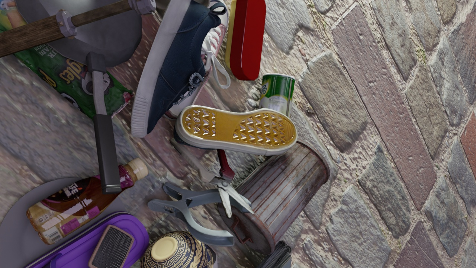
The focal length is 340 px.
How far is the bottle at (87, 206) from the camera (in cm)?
49.5
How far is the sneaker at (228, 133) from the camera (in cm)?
60.3
